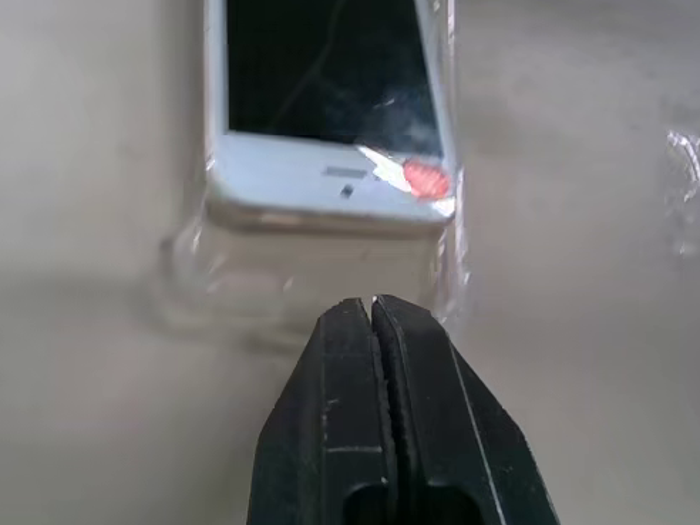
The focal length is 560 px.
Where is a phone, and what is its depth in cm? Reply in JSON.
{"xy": [330, 137], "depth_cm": 11.5}
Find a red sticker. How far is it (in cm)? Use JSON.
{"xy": [428, 184], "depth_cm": 11.7}
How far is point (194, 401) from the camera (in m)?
0.10
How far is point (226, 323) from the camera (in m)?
0.11
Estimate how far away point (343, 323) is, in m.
0.09
